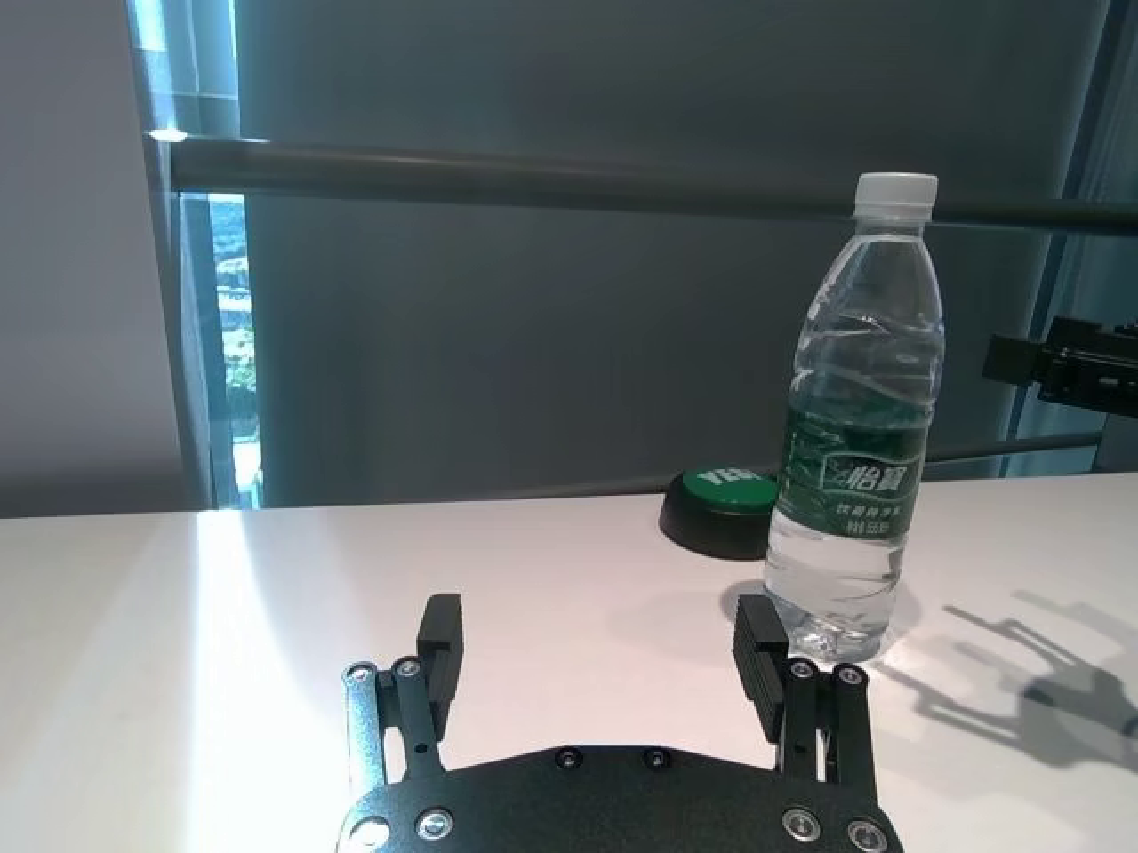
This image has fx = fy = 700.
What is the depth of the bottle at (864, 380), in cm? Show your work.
True size ≈ 21.8 cm
Opposite edges: (825, 659), (895, 172)
Size in pixels = √((895 - 825)² + (659 - 172)²) = 492 px
Depth = focal length × true size / size in pixels = 700 × 21.8 / 492 = 31.0 cm
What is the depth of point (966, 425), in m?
1.299
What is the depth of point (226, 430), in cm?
87.7
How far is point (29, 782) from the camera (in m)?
0.245
